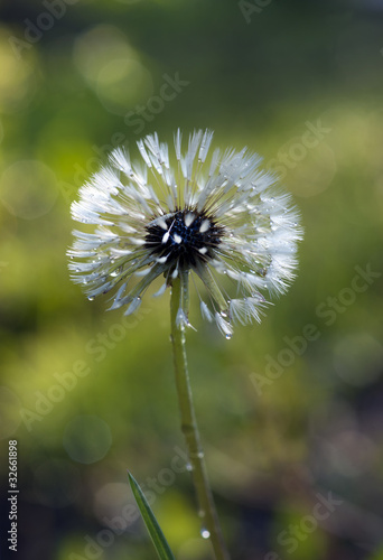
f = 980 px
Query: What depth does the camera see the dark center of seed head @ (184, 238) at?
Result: 6.5 in.
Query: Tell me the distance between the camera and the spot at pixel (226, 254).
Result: 6.7 in.
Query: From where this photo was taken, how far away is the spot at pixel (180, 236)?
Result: 6.5 in.
